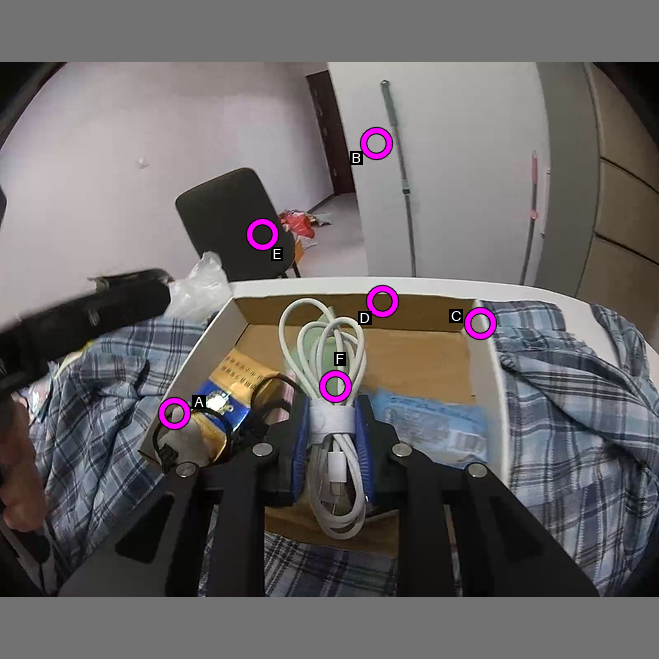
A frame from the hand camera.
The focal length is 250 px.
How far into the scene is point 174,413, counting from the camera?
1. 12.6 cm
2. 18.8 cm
1
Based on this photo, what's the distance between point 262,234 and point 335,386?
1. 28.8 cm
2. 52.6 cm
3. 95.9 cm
3
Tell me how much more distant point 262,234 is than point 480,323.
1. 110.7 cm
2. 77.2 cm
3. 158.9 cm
2
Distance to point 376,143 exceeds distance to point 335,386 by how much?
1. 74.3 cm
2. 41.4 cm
1
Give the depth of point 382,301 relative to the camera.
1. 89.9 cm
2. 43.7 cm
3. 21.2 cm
3
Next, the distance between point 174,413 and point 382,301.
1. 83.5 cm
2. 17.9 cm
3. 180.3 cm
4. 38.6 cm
2
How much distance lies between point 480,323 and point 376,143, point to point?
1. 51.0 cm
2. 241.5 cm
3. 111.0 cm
3
